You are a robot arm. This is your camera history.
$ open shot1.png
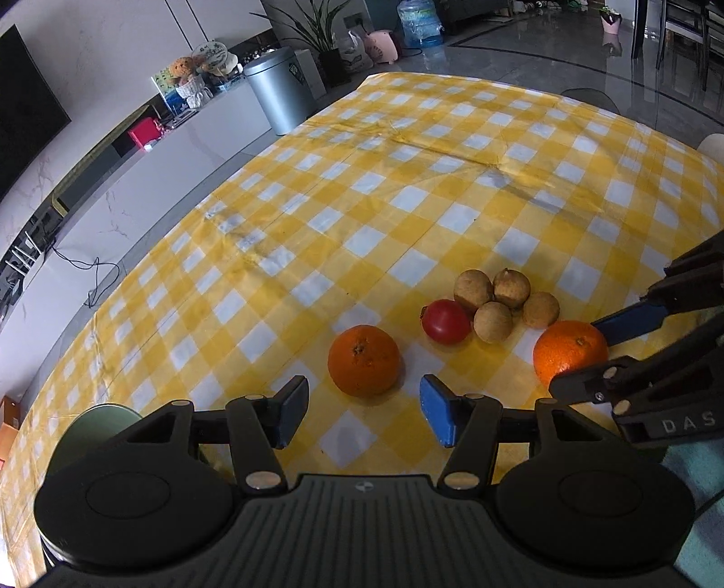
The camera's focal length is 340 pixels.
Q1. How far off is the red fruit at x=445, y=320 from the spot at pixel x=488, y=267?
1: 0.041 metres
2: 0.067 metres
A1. 2: 0.067 metres

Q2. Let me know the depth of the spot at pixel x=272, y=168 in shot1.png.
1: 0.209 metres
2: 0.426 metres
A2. 2: 0.426 metres

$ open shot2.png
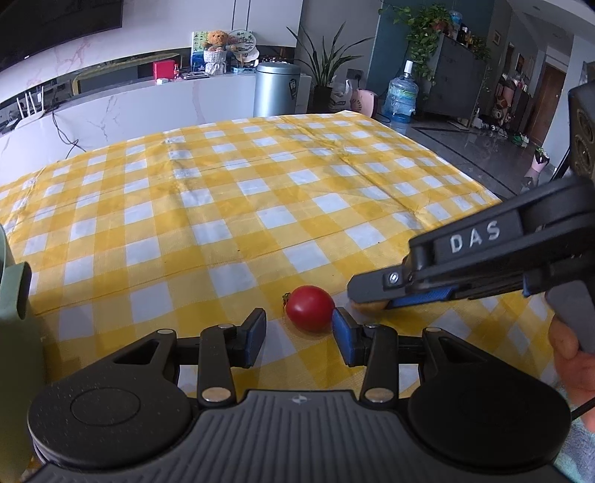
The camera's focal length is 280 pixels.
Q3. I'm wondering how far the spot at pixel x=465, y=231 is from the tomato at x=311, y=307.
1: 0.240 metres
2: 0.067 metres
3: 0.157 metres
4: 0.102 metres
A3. 4: 0.102 metres

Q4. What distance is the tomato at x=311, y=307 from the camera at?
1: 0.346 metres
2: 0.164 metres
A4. 2: 0.164 metres

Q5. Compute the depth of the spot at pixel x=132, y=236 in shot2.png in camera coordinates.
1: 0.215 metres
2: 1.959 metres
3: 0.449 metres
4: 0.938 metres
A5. 1: 0.215 metres

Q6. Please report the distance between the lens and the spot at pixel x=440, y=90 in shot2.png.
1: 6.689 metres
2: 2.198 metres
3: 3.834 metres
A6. 2: 2.198 metres

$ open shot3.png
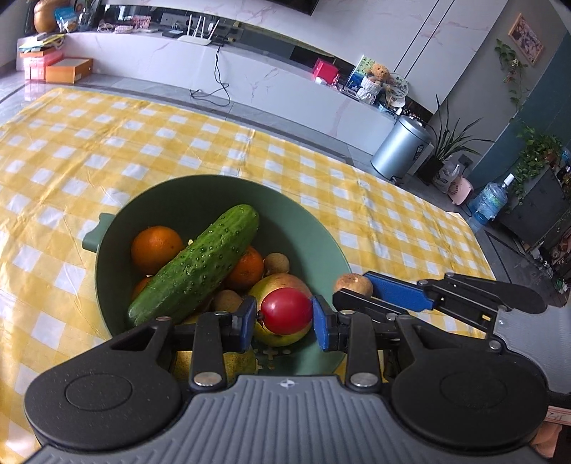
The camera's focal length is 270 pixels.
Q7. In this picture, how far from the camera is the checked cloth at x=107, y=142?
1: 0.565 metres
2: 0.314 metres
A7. 2: 0.314 metres

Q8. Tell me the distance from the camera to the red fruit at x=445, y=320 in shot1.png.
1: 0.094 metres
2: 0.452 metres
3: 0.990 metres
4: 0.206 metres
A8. 4: 0.206 metres

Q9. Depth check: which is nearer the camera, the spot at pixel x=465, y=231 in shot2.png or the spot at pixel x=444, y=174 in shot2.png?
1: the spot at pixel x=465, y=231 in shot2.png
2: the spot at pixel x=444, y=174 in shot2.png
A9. 1: the spot at pixel x=465, y=231 in shot2.png

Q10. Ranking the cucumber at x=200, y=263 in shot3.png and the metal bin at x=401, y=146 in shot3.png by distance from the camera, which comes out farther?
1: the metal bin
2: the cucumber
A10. 1: the metal bin

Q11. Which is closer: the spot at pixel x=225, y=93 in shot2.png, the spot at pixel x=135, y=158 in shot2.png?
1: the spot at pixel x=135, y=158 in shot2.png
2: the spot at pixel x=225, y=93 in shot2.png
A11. 1: the spot at pixel x=135, y=158 in shot2.png

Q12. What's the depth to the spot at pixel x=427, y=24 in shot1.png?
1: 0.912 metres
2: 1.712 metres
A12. 2: 1.712 metres

